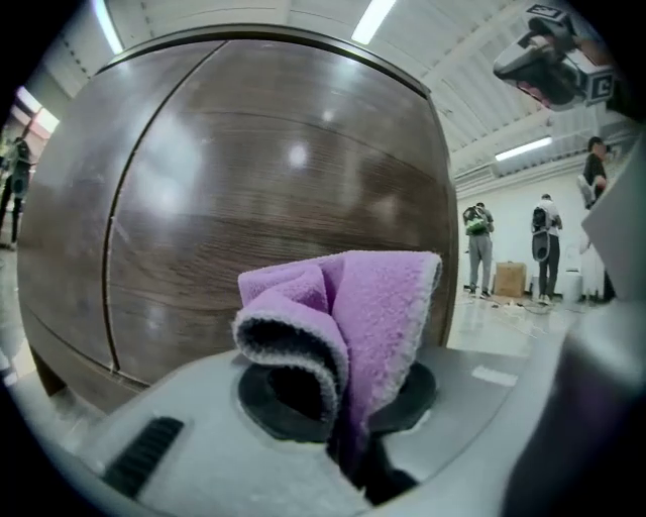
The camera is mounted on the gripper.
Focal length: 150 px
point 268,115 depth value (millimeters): 562
